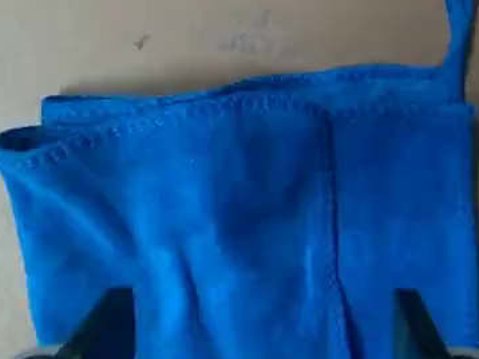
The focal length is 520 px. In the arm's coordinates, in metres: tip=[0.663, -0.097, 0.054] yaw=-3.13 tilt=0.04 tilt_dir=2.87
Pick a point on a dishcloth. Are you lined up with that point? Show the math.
Dishcloth: at (253, 249)
Going straight down, the gripper lands at: (268, 256)
Error right in the picture ≈ -0.005 m
Error up in the picture ≈ 0.003 m
Picture right, in the arm's axes = (cos(yaw), sin(yaw)) = (cos(-3.13), sin(-3.13)) = (-1.000, -0.012)
Picture up, in the arm's axes = (-sin(yaw), cos(yaw)) = (0.012, -1.000)
Move = error right · picture right + error up · picture up = -0.005 · (-1.000, -0.012) + 0.003 · (0.012, -1.000) = (0.005, -0.003) m
Goal = tip + move = (0.663, -0.097) + (0.005, -0.003) = (0.668, -0.100) m
Length of the move = √(0.005² + (-0.003)²) = 0.006 m
Lined up (within 0.02 m)? 0.006 < 0.02, so yes
